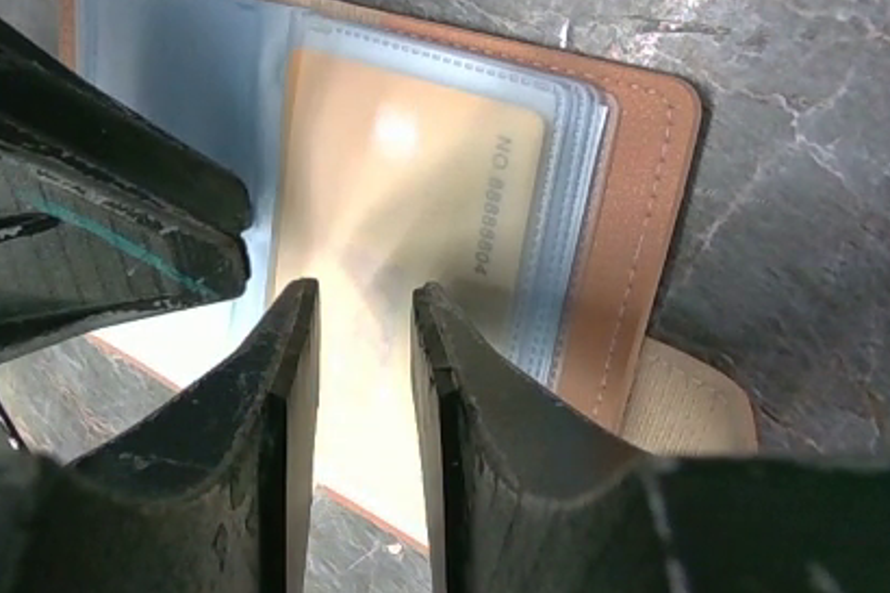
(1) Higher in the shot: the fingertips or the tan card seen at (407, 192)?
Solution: the tan card seen at (407, 192)
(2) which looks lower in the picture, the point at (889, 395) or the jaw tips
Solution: the point at (889, 395)
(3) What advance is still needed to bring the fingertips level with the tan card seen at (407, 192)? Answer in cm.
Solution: 2
